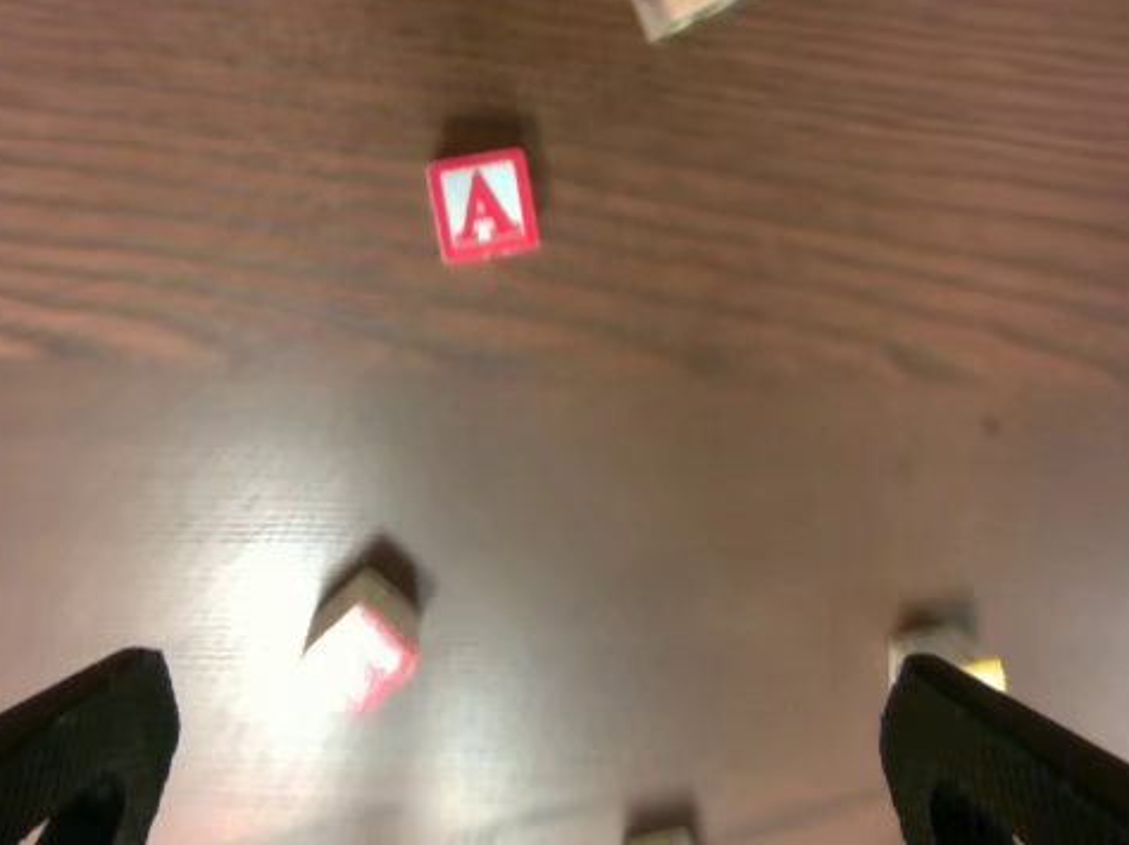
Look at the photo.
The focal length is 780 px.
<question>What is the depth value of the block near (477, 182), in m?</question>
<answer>Roughly 0.23m.</answer>
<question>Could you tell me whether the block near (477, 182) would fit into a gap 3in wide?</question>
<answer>yes</answer>
